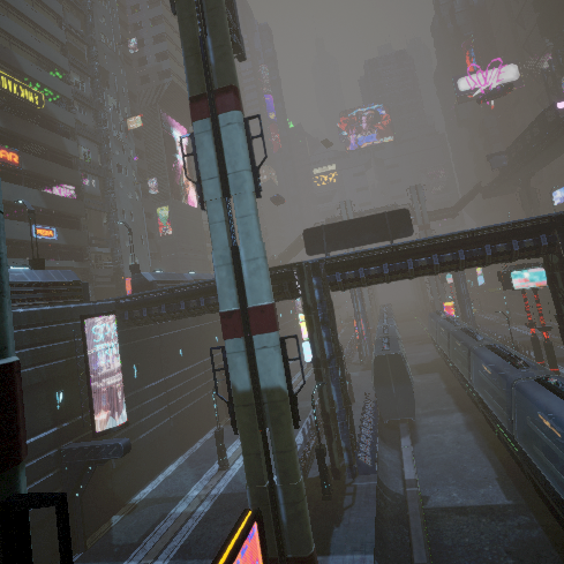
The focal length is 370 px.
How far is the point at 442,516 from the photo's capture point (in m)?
18.1

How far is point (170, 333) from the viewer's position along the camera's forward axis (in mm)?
30050

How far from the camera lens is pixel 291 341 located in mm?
62883

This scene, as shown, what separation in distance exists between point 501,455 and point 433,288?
50.1m

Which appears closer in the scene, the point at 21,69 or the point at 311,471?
the point at 311,471

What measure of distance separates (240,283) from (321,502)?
12492 millimetres

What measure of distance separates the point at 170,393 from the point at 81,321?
10076 millimetres

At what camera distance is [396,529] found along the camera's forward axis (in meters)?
17.5

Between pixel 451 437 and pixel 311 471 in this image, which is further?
pixel 451 437

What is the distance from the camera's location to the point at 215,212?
48.9ft

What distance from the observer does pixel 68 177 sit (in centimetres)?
3511

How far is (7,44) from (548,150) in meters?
60.3

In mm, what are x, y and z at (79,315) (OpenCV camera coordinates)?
(-11402, 1772, 21865)

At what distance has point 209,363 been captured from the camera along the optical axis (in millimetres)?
35260

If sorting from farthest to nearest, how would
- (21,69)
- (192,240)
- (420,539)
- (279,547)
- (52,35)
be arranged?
1. (192,240)
2. (52,35)
3. (21,69)
4. (420,539)
5. (279,547)

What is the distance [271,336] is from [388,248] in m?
10.9

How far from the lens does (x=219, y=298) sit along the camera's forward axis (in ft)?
48.7

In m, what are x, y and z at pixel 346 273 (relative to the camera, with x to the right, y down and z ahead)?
(3.71, -0.53, 20.77)

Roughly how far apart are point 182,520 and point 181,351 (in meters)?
13.2

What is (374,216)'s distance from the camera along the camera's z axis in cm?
2568

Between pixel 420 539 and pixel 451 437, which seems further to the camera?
pixel 451 437

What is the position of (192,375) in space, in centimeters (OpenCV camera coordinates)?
(-740, 764, 3219)

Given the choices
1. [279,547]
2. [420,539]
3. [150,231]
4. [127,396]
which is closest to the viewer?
[279,547]
